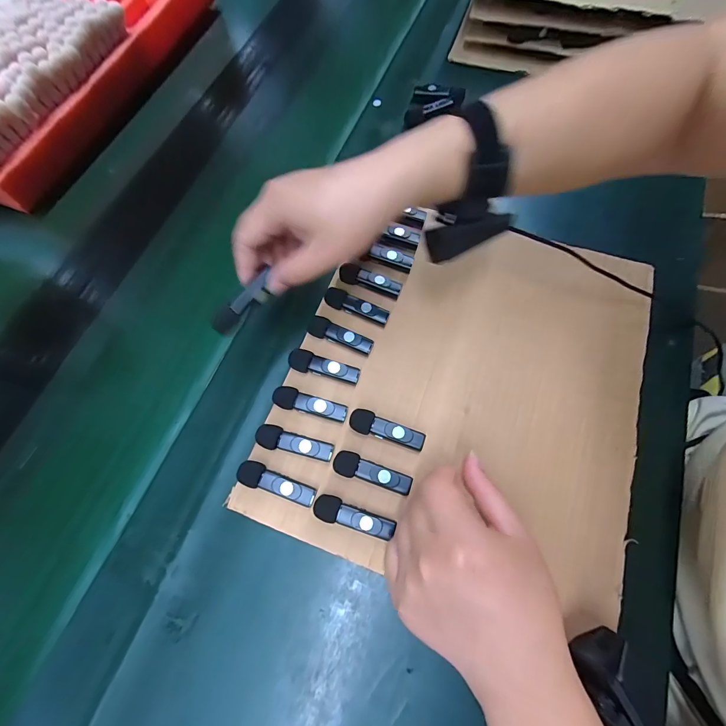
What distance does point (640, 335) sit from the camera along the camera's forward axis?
34.7cm

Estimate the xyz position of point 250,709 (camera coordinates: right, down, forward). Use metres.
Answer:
(-0.078, 0.242, 0.255)

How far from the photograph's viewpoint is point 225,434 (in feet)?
1.050

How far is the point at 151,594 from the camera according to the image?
27.6 cm

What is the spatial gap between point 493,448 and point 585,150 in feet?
0.752

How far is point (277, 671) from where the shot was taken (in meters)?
0.262

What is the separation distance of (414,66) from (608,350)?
45.2 cm

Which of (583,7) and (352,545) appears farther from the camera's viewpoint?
(583,7)

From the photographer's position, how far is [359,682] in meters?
0.257

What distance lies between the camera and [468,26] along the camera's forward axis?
18.68 inches

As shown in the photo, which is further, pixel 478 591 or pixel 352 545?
pixel 352 545

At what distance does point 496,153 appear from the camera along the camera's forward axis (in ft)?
0.798

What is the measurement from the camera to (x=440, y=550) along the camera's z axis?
19.2 centimetres

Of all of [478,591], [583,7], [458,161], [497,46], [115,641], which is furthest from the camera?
[497,46]

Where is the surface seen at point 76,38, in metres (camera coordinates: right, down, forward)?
(-0.353, -0.400, 0.452)

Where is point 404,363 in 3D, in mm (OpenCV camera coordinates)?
(38, 0, 340)

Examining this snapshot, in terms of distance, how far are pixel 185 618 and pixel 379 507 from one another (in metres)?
0.164

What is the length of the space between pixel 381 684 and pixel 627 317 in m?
0.372

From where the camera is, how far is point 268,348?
13.34 inches

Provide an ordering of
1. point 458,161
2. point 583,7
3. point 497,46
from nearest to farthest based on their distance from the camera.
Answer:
point 458,161 < point 583,7 < point 497,46

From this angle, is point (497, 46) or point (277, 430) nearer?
point (277, 430)

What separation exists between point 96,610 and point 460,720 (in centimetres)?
27.0

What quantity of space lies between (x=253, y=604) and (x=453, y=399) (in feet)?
0.742
